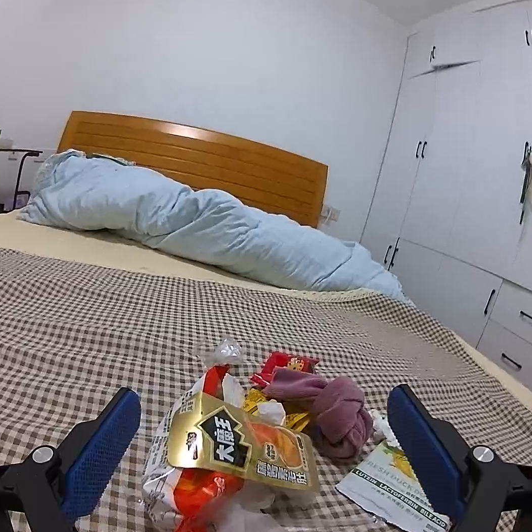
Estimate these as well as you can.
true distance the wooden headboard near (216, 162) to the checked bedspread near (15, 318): 166.7 centimeters.
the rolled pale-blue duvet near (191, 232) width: 22.0 centimeters.
